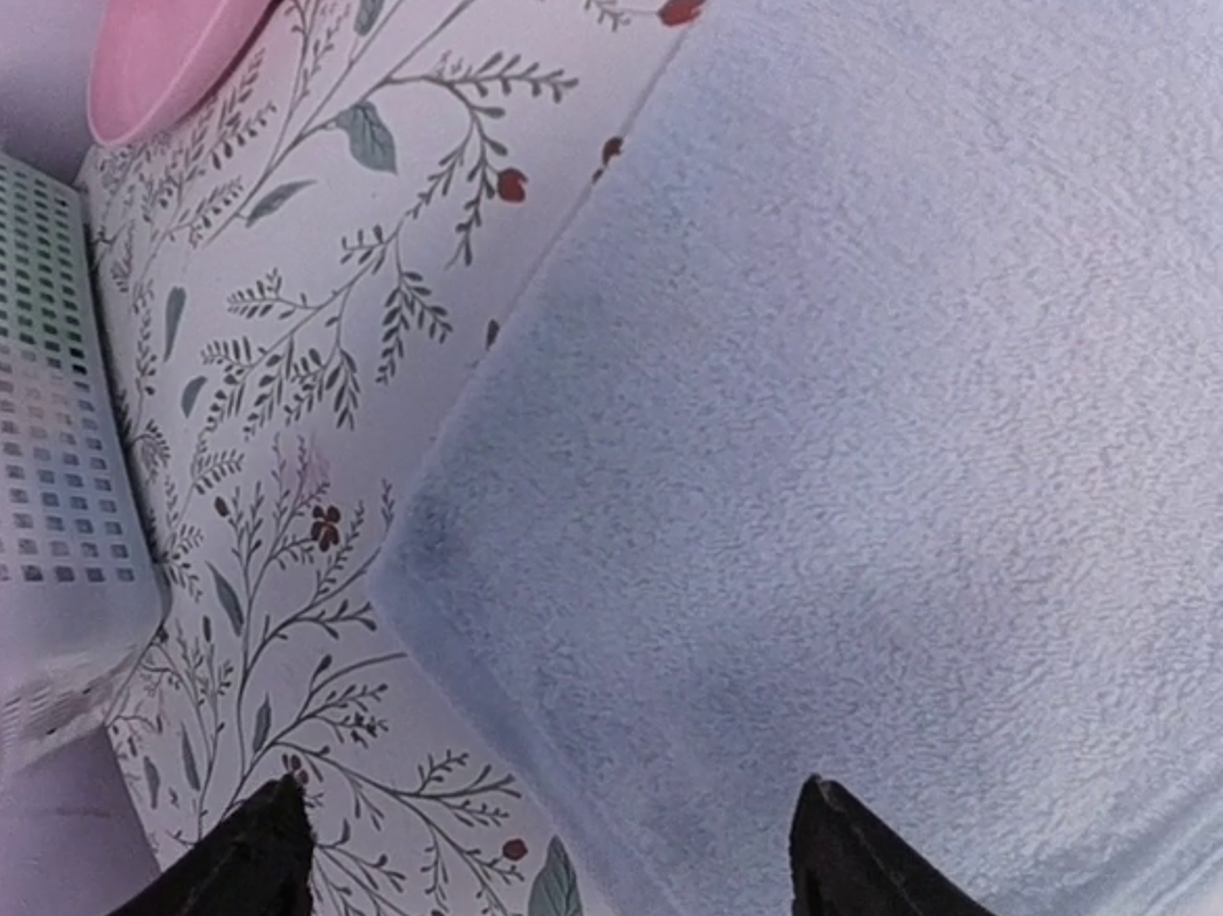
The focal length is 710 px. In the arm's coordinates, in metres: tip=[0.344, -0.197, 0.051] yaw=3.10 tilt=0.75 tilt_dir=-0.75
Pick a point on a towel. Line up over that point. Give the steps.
Towel: pixel (827, 464)
Spot straight below the gripper: (690, 727)
Gap right in the picture ~ 0.026 m
Gap up in the picture ~ 0.052 m
Picture right, in the arm's axes = (cos(yaw), sin(yaw)) = (cos(3.10), sin(3.10)) = (-0.999, 0.042)
Picture up, in the arm's axes = (-sin(yaw), cos(yaw)) = (-0.042, -0.999)
Move = gap right * picture right + gap up * picture up = 0.026 * (-0.999, 0.042) + 0.052 * (-0.042, -0.999) = (-0.028, -0.051) m
New position = tip + move = (0.344, -0.197) + (-0.028, -0.051) = (0.316, -0.248) m
Length of the move = sqrt((-0.028)**2 + (-0.051)**2) = 0.058 m
Lined up before moving (within 0.02 m)? 0.058 >= 0.02, so no
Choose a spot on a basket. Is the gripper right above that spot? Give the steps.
Basket: pixel (38, 583)
Spot straight below the gripper: (690, 727)
Gap right in the picture ~ -0.210 m
Gap up in the picture ~ 0.012 m
Picture right, in the arm's axes = (cos(yaw), sin(yaw)) = (cos(3.10), sin(3.10)) = (-0.999, 0.042)
Picture up, in the arm's axes = (-sin(yaw), cos(yaw)) = (-0.042, -0.999)
Move = gap right * picture right + gap up * picture up = -0.210 * (-0.999, 0.042) + 0.012 * (-0.042, -0.999) = (0.209, -0.021) m
New position = tip + move = (0.344, -0.197) + (0.209, -0.021) = (0.553, -0.218) m
Length of the move = sqrt(0.209**2 + (-0.021)**2) = 0.210 m
Lined up (within 0.02 m)? 0.210 >= 0.02, so no
